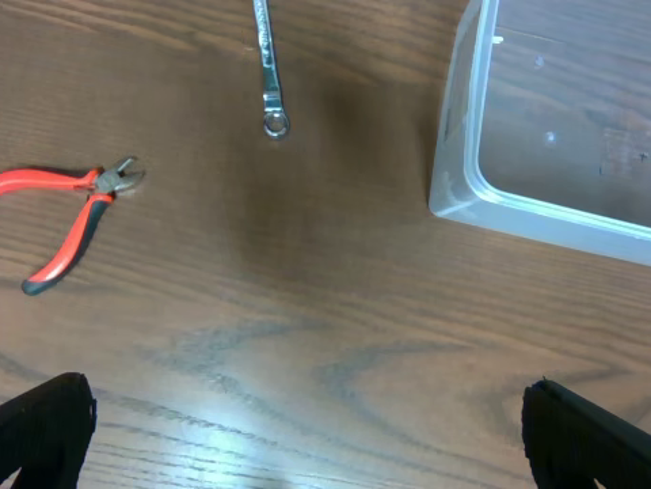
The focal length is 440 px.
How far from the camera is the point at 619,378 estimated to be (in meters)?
0.319

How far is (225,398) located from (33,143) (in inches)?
8.74

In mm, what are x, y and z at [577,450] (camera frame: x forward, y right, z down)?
(78, 44, 36)

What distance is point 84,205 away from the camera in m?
0.288

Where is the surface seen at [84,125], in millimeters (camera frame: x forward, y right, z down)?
(305, -171, -84)

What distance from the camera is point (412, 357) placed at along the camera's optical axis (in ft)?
1.003

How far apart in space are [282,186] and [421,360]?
155 mm

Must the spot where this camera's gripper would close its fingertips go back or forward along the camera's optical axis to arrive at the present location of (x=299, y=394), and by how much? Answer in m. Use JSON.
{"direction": "forward", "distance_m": 0.199}

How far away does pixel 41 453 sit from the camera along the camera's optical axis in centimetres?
7.8

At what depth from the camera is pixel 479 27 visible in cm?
23.9

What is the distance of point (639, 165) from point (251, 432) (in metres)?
0.347

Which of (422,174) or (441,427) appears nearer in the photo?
(441,427)

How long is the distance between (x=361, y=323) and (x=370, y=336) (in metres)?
0.011

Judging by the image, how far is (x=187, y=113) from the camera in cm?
31.4

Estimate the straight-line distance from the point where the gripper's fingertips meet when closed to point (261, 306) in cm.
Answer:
20.9

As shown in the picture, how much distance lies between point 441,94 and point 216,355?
252 mm

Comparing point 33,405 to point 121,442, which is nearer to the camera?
point 33,405

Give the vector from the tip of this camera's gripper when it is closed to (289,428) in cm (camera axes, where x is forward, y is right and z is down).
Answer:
(19.5, -2.0, 8.8)

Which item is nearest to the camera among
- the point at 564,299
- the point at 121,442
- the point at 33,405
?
the point at 33,405

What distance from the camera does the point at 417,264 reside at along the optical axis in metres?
0.316

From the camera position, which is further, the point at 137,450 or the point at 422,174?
the point at 422,174

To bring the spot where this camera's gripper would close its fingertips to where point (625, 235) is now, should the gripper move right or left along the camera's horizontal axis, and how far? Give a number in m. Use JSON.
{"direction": "right", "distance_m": 0.163}

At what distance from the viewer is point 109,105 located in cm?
30.9

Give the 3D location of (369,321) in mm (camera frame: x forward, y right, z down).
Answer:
(306, 30, 53)

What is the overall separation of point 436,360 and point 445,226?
0.312ft

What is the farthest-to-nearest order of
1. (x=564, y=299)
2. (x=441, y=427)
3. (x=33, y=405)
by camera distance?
(x=564, y=299) > (x=441, y=427) > (x=33, y=405)

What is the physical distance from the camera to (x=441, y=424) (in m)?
0.301
